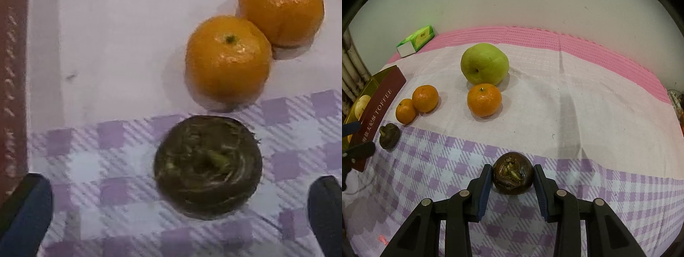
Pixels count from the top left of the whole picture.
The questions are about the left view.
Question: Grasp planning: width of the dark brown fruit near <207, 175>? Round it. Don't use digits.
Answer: four centimetres

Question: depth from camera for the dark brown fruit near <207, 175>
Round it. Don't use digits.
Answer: fourteen centimetres

